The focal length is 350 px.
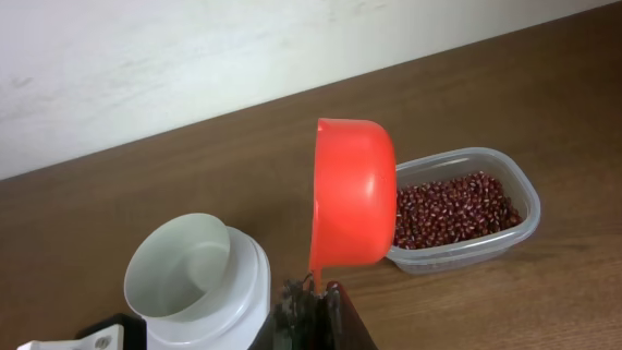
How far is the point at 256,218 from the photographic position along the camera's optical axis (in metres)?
0.499

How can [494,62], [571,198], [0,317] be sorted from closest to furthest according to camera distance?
[571,198] < [0,317] < [494,62]

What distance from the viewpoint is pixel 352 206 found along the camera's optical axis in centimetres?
9.2

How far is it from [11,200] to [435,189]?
0.778 metres

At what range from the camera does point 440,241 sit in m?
0.351

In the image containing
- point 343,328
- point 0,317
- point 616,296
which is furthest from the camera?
point 0,317

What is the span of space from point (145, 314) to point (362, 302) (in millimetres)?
218

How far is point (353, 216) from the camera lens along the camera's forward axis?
9.2cm

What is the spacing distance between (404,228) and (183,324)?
0.831 ft

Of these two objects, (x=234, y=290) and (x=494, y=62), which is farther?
(x=494, y=62)

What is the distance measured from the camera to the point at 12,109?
2.119 feet

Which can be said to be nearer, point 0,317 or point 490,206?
point 490,206

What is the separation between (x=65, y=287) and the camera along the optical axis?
1.671 ft

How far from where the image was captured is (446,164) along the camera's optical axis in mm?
391

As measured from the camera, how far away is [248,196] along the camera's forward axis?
0.530 m

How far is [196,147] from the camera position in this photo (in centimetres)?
64.8

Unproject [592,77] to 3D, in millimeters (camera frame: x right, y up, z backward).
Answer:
(418, 144, -508)

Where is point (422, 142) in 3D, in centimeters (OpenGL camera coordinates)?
(16.2, 4.8, -51.1)

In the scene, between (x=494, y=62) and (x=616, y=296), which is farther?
(x=494, y=62)

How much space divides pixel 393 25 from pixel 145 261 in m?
0.526

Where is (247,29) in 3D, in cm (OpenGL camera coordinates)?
(-10.5, 24.2, -58.7)

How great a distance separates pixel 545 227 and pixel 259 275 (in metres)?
0.320

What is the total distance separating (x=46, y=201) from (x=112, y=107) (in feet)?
0.692
